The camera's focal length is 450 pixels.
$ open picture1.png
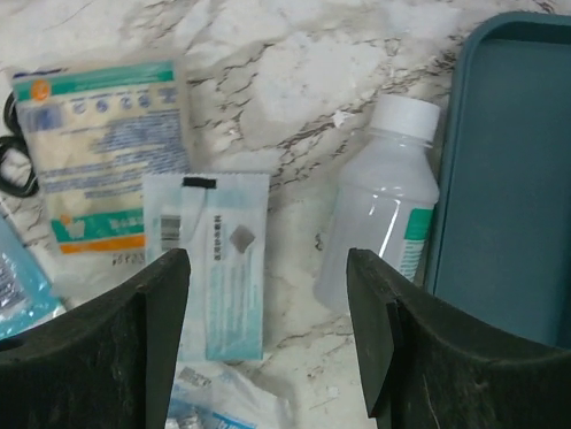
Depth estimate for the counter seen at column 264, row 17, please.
0.224 meters
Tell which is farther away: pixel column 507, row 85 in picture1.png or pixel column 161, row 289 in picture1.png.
pixel column 507, row 85 in picture1.png
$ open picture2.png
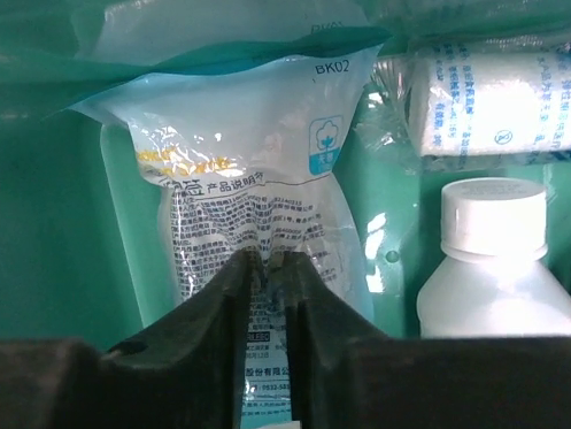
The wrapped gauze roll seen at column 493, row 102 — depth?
0.121 meters
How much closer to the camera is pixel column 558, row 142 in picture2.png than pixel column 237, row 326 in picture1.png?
0.106 meters
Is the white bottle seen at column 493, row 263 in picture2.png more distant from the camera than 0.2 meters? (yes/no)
no
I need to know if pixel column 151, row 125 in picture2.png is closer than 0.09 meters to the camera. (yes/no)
no
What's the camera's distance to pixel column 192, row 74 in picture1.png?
0.232 meters
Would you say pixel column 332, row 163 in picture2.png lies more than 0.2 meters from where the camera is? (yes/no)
no
